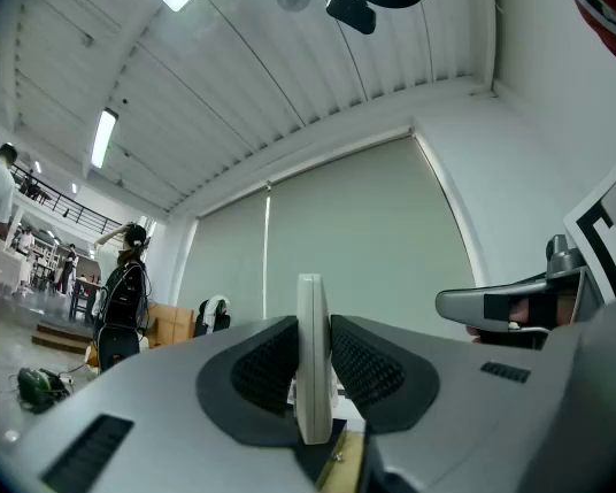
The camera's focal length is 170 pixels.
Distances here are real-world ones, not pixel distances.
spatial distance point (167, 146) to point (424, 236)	3.67 m
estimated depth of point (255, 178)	2.54 m
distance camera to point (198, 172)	2.66 m
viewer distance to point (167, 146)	2.08 m
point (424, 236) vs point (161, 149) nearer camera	point (424, 236)
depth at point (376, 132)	1.67 m
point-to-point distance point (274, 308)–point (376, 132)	2.31 m
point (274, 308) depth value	1.84 m
